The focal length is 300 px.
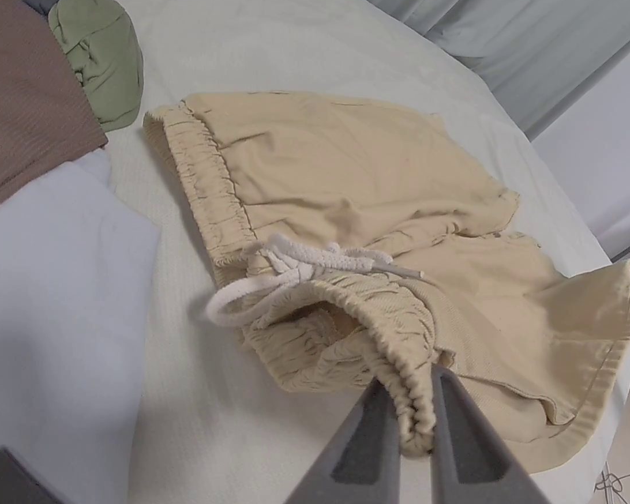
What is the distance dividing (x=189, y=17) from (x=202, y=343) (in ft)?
1.162

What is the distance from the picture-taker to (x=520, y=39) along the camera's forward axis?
1030mm

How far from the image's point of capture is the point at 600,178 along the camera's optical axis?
55.17 inches

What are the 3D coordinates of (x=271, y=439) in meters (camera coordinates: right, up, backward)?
(-0.027, -0.096, -0.147)

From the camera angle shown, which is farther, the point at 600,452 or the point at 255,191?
the point at 600,452

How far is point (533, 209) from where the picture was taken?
1.651 feet

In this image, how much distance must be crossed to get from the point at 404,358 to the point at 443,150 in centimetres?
40.0

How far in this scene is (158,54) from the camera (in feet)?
0.800

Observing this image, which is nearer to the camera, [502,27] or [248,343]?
[248,343]

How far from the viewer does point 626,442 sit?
2.989 feet

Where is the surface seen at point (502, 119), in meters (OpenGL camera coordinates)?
(0.708, 0.519, -0.927)

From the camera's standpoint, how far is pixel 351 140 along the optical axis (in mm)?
264

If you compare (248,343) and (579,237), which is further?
(579,237)

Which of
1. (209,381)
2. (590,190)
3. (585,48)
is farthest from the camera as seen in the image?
(590,190)

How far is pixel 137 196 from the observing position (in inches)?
7.20

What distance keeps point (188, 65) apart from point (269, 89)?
3.36 inches

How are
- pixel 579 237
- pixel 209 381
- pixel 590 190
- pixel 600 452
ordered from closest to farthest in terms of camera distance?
1. pixel 209 381
2. pixel 600 452
3. pixel 579 237
4. pixel 590 190

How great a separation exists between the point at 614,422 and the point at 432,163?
19.35 inches

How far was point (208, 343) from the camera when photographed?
0.164m

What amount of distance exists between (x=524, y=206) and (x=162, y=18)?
0.648m

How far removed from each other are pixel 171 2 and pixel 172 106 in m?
0.231

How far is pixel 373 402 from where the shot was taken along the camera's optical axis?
0.077m

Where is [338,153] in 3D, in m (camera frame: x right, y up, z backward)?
(0.017, 0.080, -0.238)
